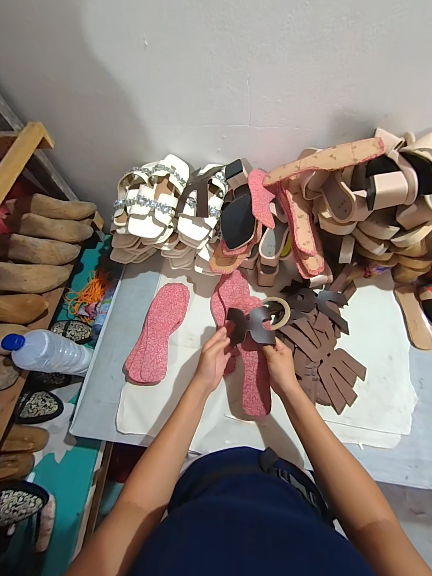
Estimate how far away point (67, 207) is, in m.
0.667
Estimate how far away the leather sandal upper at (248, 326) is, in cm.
45.1
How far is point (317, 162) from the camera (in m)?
0.486
